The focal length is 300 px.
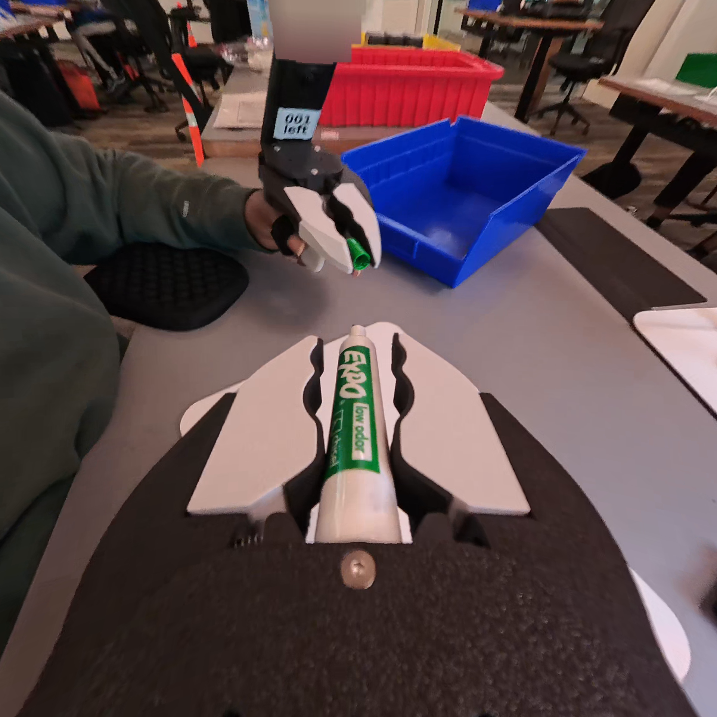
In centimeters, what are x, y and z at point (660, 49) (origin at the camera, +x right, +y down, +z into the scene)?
(336.9, -344.4, 335.6)

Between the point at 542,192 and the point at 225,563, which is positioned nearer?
the point at 225,563

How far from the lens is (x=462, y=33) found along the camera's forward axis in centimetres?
414.2

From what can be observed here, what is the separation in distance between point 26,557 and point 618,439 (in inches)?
17.64

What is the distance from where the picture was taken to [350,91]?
641mm

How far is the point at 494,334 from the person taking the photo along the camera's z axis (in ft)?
1.11

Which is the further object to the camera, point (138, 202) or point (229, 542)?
point (138, 202)

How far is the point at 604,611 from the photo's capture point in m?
0.05

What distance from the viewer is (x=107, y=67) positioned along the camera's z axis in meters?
3.17

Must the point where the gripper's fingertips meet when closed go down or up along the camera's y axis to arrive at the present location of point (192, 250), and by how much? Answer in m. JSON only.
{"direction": "up", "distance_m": 0.127}

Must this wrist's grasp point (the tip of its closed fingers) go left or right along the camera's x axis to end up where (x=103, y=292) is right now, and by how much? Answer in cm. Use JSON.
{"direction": "left", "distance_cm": 27.9}

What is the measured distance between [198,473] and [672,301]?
0.55 metres

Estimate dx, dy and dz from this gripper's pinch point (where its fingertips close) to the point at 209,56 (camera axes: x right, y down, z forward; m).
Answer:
(-1.262, -2.549, 2.407)

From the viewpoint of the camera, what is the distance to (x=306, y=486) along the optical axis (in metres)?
0.07

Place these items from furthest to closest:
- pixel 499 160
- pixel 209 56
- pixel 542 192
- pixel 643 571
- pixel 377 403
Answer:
pixel 209 56 > pixel 499 160 > pixel 542 192 > pixel 643 571 > pixel 377 403

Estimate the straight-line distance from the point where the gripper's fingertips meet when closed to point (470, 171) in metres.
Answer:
0.55

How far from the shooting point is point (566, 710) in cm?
3.7

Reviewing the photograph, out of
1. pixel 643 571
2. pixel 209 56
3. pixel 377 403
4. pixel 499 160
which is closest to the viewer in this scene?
pixel 377 403

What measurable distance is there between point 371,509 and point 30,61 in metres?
4.35

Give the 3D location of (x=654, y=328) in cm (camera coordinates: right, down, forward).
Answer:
(34.1, -3.5, 34.6)

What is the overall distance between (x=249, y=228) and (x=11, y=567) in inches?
12.75

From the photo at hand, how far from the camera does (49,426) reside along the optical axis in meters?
0.21

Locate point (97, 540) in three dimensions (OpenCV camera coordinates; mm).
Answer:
(-175, 122, 201)

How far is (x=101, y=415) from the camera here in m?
0.25

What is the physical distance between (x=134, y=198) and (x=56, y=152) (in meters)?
0.07

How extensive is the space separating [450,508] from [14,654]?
0.27m
